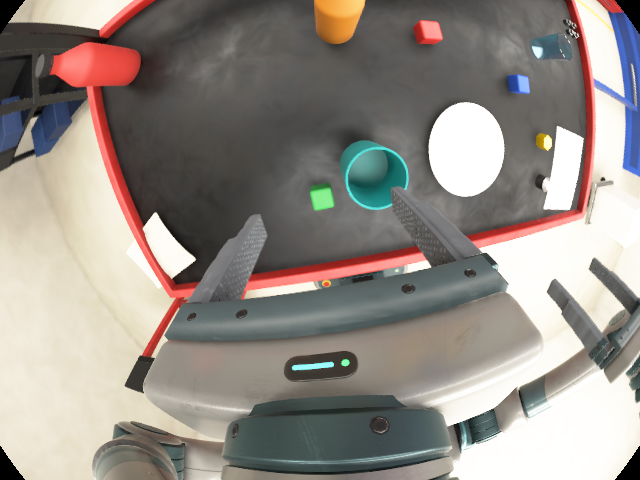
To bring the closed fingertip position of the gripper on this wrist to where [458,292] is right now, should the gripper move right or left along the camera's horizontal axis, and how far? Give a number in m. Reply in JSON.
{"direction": "right", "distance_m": 0.038}

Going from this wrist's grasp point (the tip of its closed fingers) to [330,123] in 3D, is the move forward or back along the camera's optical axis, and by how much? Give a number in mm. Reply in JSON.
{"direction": "forward", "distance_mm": 132}

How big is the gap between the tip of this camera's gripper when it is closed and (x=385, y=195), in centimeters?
16.1

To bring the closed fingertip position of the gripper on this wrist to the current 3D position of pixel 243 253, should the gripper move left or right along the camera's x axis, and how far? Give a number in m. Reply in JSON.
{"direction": "left", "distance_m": 0.061}

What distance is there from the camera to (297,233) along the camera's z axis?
0.439m

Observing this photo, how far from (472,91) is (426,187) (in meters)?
0.214

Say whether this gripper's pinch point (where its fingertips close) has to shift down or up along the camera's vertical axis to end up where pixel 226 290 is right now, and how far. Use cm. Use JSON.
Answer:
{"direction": "down", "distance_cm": 5.5}

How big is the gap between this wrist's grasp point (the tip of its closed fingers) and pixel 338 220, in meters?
0.220

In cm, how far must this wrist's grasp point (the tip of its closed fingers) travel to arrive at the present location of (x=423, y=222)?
9.7

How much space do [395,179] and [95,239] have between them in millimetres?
2540

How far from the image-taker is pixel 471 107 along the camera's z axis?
0.294m

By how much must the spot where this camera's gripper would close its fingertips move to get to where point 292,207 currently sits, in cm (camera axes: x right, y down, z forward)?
(-5.6, -3.4, 20.6)

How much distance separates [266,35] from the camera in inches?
10.21

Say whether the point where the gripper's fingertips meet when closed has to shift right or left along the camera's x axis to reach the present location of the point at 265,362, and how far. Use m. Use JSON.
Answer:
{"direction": "left", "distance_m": 0.021}

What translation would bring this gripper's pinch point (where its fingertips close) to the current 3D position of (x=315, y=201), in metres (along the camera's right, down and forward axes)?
(-0.013, -0.037, 0.162)

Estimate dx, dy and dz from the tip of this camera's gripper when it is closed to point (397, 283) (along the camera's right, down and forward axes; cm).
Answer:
(2.0, 4.0, -13.3)

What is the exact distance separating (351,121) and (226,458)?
0.396 meters

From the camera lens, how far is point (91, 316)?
1.637m

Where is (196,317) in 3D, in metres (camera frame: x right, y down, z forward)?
(-0.049, 0.031, 0.078)

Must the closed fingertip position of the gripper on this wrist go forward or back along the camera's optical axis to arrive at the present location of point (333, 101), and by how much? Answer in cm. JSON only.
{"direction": "forward", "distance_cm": 11.4}
